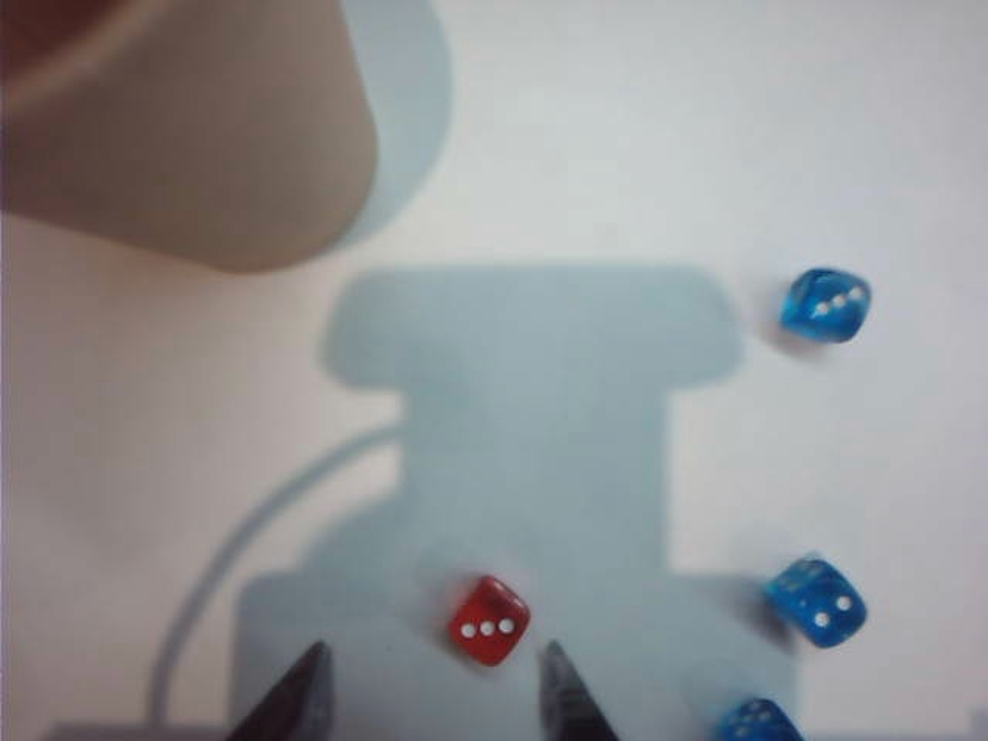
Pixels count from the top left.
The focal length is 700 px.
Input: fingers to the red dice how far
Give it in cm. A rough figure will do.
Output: 4 cm
